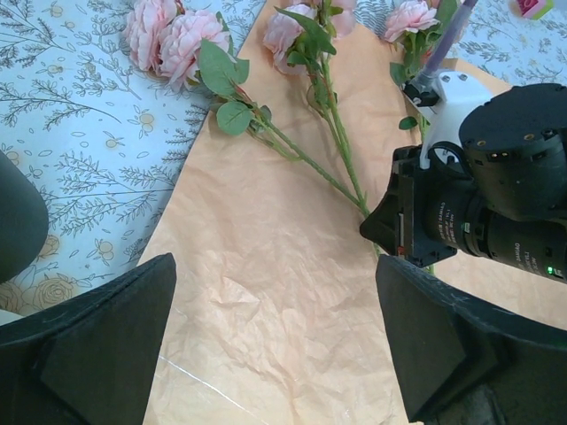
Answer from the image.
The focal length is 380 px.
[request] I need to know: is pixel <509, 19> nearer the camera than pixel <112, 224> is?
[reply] no
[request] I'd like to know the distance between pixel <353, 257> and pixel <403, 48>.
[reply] about 30.8 cm
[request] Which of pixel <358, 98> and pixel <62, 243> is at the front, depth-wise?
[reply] pixel <62, 243>
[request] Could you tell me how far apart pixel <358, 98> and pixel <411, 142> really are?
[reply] about 8.5 cm
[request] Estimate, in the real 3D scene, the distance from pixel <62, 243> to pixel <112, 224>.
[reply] about 4.0 cm
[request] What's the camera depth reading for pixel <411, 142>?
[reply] about 47.3 cm
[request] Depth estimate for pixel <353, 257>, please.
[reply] about 39.0 cm
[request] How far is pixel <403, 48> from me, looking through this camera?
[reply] about 51.4 cm
